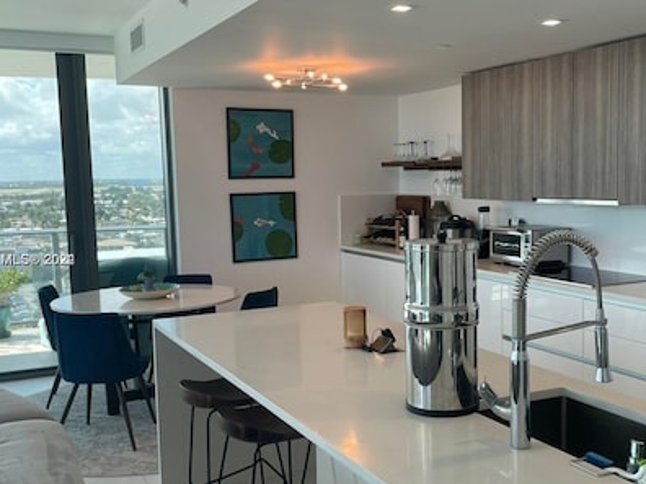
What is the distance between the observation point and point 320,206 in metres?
6.95

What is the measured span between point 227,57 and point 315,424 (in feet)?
10.5

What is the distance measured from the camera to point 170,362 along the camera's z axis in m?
3.91

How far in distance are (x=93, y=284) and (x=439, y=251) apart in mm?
4922

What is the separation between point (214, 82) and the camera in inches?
235

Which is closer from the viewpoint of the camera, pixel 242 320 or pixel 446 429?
pixel 446 429

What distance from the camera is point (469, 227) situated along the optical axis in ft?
19.8

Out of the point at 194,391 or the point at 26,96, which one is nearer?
the point at 194,391

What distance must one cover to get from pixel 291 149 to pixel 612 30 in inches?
132

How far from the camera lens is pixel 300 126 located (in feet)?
22.3

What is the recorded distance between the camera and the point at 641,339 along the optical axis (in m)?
3.92

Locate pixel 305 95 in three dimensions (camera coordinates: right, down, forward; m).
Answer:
(-0.14, -1.26, 6.80)

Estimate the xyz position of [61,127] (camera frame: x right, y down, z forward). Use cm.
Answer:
(-203, -89, 631)

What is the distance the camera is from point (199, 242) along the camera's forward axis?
6503mm

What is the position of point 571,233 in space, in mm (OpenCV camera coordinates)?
(564, -19, 1735)

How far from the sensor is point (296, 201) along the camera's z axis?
22.4 feet

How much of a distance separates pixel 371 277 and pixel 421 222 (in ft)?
2.44

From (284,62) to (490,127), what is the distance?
59.3 inches

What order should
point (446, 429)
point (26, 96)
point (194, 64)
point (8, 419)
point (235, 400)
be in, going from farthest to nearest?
point (26, 96), point (194, 64), point (235, 400), point (8, 419), point (446, 429)

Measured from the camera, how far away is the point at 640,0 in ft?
10.9

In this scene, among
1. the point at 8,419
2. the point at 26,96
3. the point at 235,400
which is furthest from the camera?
the point at 26,96

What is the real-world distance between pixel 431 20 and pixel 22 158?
12.6 ft

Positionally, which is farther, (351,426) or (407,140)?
(407,140)
